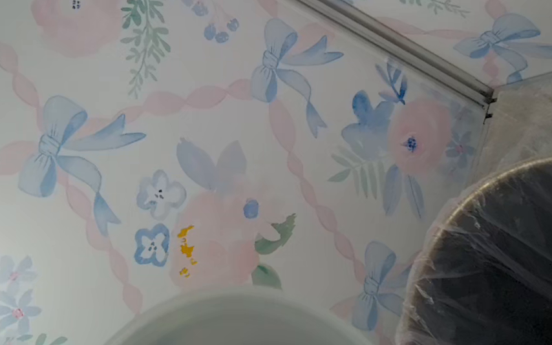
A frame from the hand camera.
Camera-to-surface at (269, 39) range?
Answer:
That's 29.5 in.
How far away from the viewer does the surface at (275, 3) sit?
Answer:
Looks like 29.7 in.
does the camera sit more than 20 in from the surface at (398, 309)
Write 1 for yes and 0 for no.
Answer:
1
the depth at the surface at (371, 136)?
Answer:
I'd say 31.8 in.
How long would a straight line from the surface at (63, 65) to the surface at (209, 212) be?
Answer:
About 12.2 in apart.
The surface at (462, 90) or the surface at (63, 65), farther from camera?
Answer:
the surface at (462, 90)
